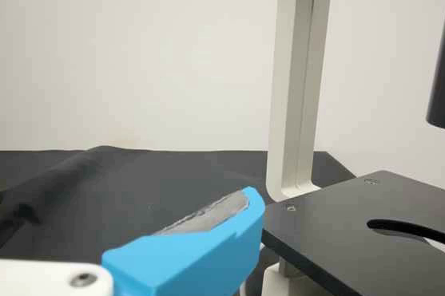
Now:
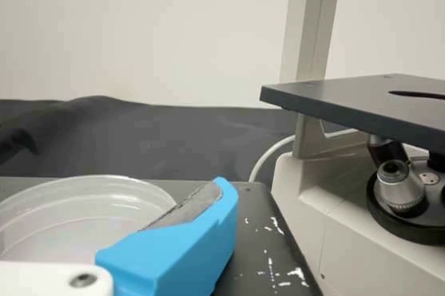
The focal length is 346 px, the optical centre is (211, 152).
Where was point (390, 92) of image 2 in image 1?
[369, 223]
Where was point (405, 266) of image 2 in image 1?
out of view
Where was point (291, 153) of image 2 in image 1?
[277, 268]
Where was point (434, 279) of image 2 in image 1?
out of view
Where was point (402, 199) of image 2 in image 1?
out of view
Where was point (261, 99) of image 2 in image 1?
hidden
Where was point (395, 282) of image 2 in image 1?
out of view
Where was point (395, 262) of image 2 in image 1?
out of view
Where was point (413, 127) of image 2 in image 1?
out of view
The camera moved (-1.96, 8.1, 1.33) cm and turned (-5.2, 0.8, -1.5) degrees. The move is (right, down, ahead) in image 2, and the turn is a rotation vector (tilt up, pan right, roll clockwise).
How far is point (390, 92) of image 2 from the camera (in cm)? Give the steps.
Match in image 1: (369, 223)
Lens distortion: small
With the camera's turn undone = (369, 223) rotated by (5.2, -0.8, 1.5) degrees = (359, 194)
Parallax in y = 194 - 92 = 102 px
Pixels from centre = 194 - 152 = 42 px
Depth = (focal length * move down - pixels from centre * move ahead) / parallax = (346 * 8.1 - 42 * 1.33) / 102 = (2802.6 - 55.86) / 102 = 2746.74 / 102 = 26.9 cm
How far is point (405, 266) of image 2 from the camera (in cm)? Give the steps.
Match in image 1: out of view, so can't triangulate
Depth ~ 23.2 cm
